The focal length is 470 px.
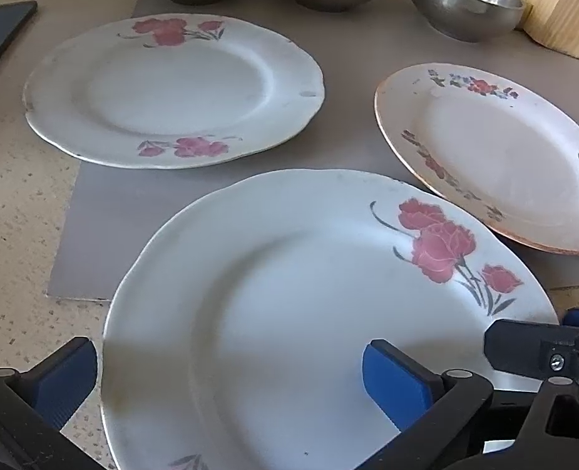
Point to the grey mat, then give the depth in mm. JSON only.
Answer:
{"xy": [334, 69], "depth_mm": 306}

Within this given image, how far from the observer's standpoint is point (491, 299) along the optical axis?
180 millimetres

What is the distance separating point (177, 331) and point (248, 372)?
2.8cm

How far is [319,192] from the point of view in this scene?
0.201 meters

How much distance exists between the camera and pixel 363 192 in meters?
0.205

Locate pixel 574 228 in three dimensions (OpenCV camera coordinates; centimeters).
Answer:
(15.5, -0.4, 22.0)

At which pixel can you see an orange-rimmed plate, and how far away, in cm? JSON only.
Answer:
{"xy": [503, 156], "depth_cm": 26.0}

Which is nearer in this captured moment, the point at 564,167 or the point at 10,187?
the point at 10,187

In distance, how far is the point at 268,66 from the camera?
278 mm

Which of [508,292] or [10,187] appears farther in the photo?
[10,187]

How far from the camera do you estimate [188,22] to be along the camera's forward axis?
0.993 ft

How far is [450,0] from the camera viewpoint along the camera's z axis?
1.124ft

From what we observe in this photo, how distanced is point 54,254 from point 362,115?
0.187 meters

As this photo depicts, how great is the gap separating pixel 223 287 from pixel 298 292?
0.028m

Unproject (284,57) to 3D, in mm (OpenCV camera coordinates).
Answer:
(-1, -112, 283)

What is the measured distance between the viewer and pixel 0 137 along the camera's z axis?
0.226 m

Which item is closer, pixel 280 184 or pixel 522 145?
pixel 280 184

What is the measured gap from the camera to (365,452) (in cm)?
14.1

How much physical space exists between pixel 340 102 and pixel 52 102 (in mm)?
168
